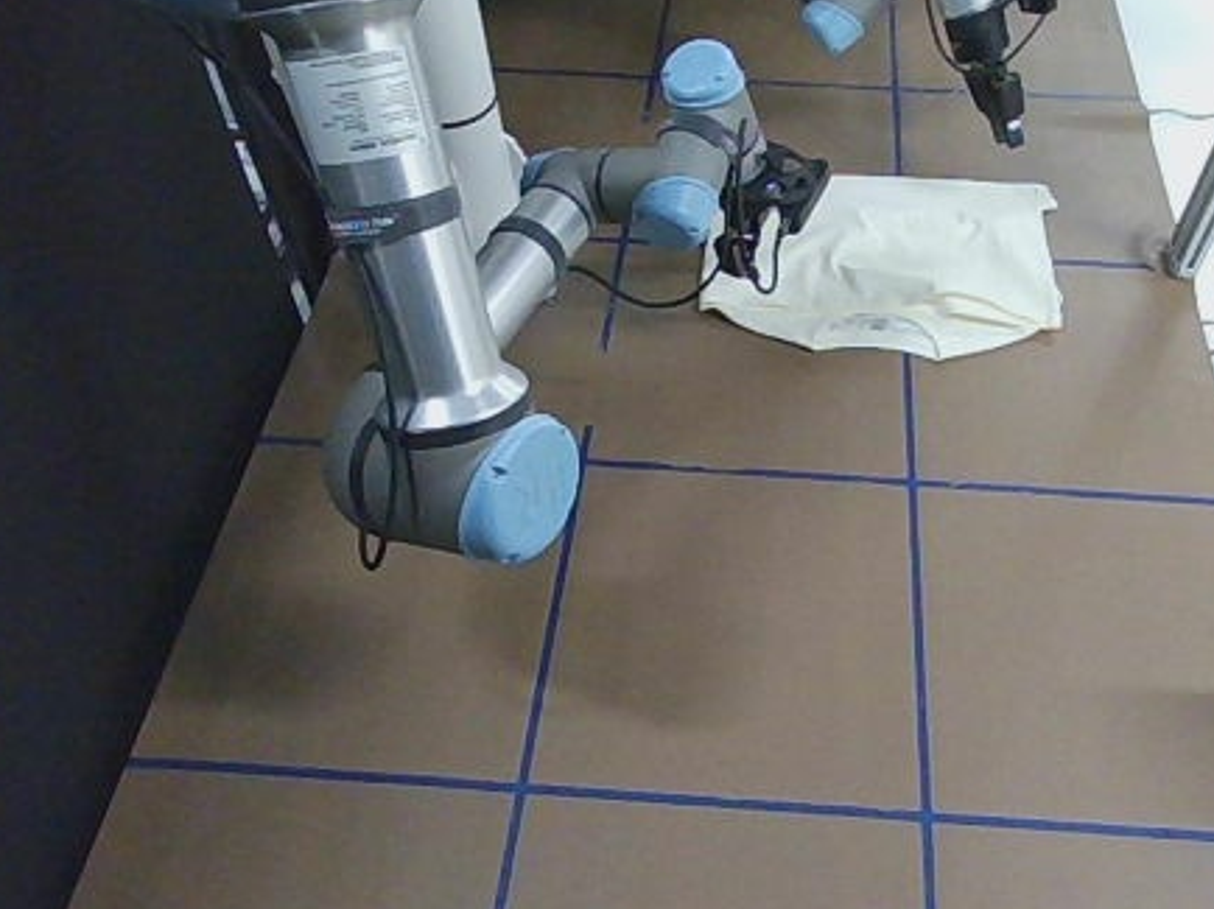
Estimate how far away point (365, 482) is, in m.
0.803
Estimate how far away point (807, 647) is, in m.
1.110
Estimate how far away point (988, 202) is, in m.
1.512
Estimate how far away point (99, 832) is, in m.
1.000
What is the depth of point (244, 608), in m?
1.131
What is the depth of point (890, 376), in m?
1.332
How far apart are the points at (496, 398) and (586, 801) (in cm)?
45.3
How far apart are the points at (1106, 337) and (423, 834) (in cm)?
103.7
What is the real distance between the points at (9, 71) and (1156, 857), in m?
1.229
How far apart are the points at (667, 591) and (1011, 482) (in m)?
0.435
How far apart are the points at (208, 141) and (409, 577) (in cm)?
55.1
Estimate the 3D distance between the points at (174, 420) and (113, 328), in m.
0.156
